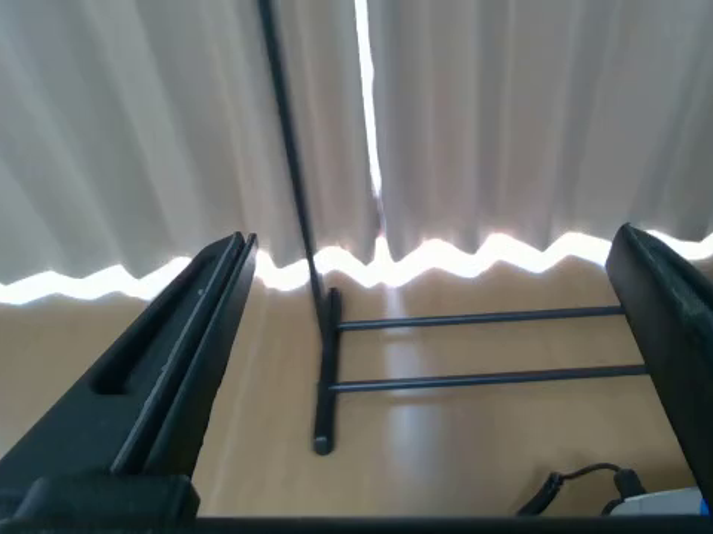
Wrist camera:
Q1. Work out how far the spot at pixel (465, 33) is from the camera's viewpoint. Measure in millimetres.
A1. approx. 850 millimetres

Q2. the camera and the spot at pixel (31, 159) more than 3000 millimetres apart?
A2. nope

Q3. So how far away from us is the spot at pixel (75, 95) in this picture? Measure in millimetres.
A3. approx. 967 millimetres

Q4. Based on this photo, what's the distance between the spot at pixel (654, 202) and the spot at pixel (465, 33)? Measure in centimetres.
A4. approx. 56.8 centimetres

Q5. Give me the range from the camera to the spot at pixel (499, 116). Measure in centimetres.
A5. approx. 93.7 centimetres

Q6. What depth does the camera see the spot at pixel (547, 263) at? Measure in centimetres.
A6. approx. 111.5 centimetres

